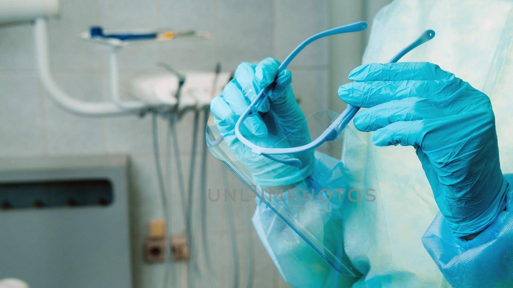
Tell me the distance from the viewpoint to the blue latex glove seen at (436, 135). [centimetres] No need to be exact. 69
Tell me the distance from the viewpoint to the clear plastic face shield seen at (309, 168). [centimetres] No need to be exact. 80
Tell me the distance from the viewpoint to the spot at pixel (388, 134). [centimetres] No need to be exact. 70
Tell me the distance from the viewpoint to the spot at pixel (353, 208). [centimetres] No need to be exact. 83
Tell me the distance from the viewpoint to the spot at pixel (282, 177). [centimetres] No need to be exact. 81
